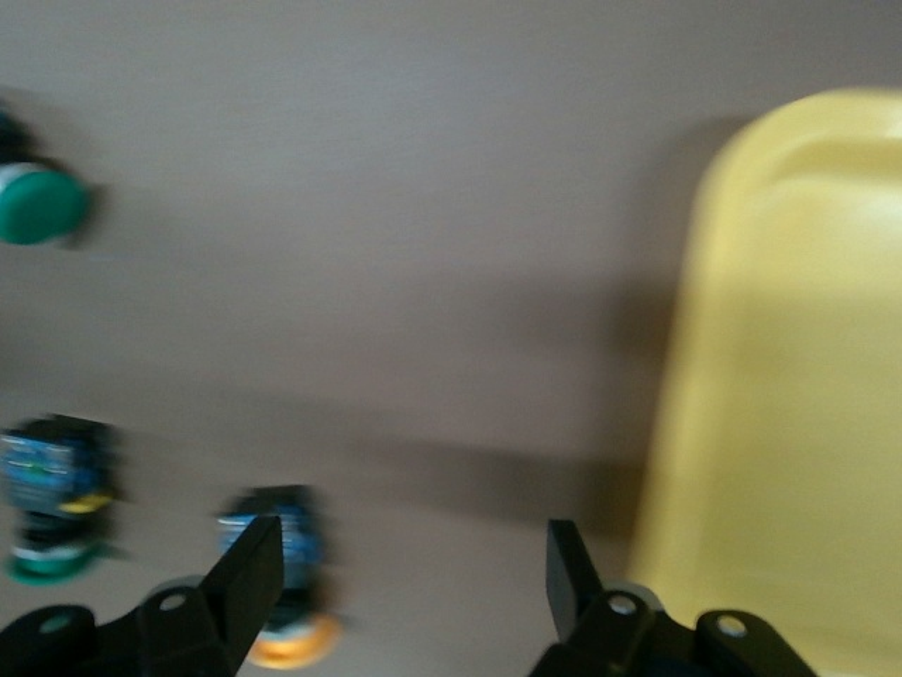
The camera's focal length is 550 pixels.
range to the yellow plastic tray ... 231 mm
